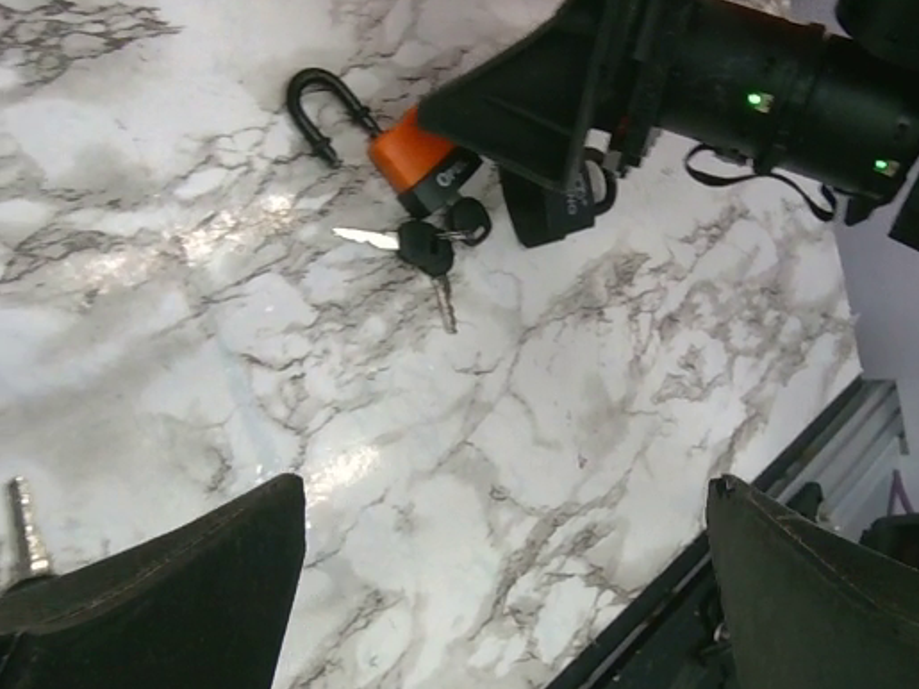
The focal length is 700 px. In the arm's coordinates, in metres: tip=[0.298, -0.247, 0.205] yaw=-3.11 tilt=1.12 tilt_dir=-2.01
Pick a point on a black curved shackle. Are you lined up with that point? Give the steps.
Black curved shackle: at (311, 77)
Where the gripper would land if lowered vertically: (209, 469)
Error right in the picture ~ 0.034 m
Error up in the picture ~ 0.173 m
Picture right, in the arm's axes = (cos(yaw), sin(yaw)) = (cos(-3.11), sin(-3.11)) = (-1.000, -0.032)
Picture up, in the arm's axes = (-sin(yaw), cos(yaw)) = (0.032, -1.000)
Move = error right * picture right + error up * picture up = 0.034 * (-1.000, -0.032) + 0.173 * (0.032, -1.000) = (-0.028, -0.174) m
New position = tip + move = (0.298, -0.247) + (-0.028, -0.174) = (0.270, -0.421) m
Distance to move = sqrt((-0.028)**2 + (-0.174)**2) = 0.176 m
Lined up (within 0.02 m)? 0.176 >= 0.02, so no
